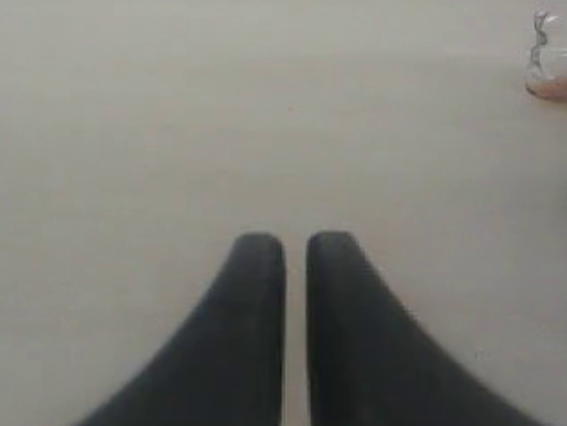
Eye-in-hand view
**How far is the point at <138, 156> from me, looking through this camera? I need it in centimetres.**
45.6

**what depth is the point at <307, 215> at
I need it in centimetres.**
42.1

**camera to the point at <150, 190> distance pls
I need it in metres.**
0.434

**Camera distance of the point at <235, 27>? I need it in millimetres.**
560

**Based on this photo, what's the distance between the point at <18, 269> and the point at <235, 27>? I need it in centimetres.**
23.4

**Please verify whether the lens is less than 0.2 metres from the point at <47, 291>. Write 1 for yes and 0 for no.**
0

